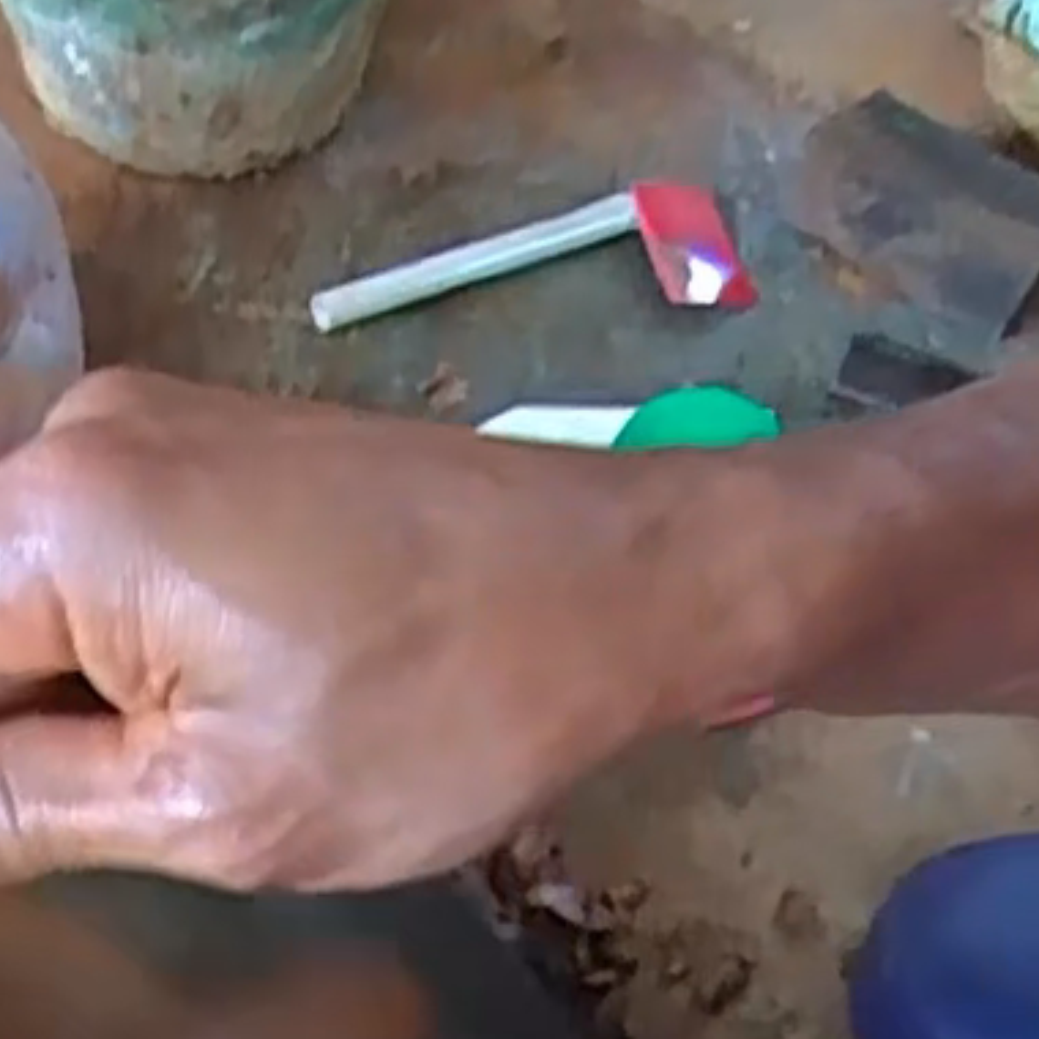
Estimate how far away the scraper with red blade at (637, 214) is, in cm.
74.5
